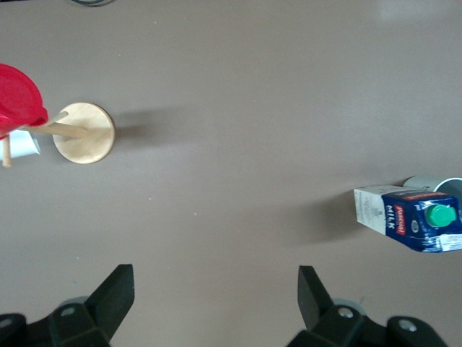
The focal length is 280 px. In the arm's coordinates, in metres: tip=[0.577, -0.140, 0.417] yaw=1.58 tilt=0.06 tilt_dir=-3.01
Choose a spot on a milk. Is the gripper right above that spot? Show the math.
Milk: pixel (415, 221)
Where the gripper would land: (230, 200)
Error right in the picture: about 0.271 m
Error up in the picture: about -0.015 m
Picture right, in the arm's axes = (cos(yaw), sin(yaw)) = (cos(1.58), sin(1.58)) = (-0.009, 1.000)
Picture up, in the arm's axes = (-sin(yaw), cos(yaw)) = (-1.000, -0.009)
Move = error right * picture right + error up * picture up = 0.271 * (-0.009, 1.000) + (-0.015) * (-1.000, -0.009) = (0.013, 0.271) m
Target = tip + move = (0.577, -0.140) + (0.013, 0.271) = (0.590, 0.131) m
Distance to move = sqrt(0.013^2 + 0.271^2) = 0.271 m
Lined up (within 0.02 m)? 0.271 >= 0.02, so no
